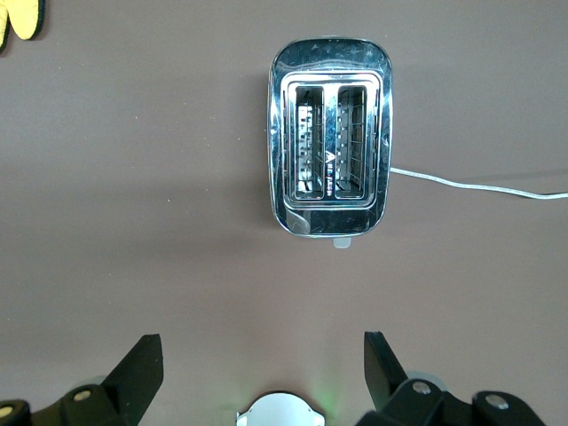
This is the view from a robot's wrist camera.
How much should the end effector move right or left, up or down, and forward or back to get to the toaster, in centimeters?
Right by 6.8 centimeters, up by 12.6 centimeters and forward by 27.3 centimeters.
